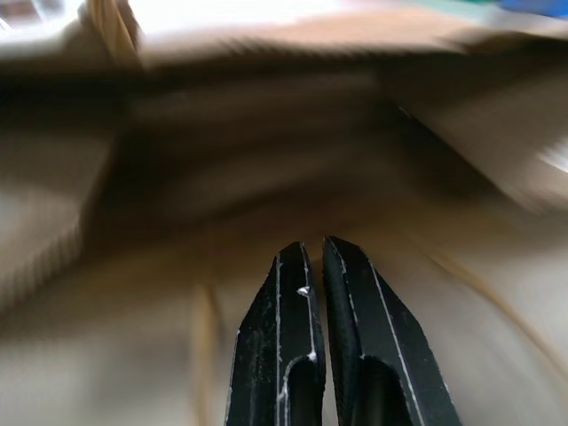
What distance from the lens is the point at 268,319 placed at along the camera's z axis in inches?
2.54

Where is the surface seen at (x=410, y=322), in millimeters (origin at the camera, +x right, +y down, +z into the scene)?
(26, 21, 68)

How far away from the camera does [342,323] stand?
0.065 metres

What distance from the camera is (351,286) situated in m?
0.071

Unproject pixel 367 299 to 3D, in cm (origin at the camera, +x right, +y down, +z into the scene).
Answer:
(1.8, 1.7, 7.0)

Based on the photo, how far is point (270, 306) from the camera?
0.066 m

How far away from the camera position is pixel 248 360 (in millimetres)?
60

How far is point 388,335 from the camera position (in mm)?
64

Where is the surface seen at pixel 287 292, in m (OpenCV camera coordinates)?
(0.002, 0.015, 0.067)

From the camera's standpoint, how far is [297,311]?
65mm

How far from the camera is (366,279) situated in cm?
7.4

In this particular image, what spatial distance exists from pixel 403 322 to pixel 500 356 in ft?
0.140

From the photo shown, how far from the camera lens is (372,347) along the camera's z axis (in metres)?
0.063
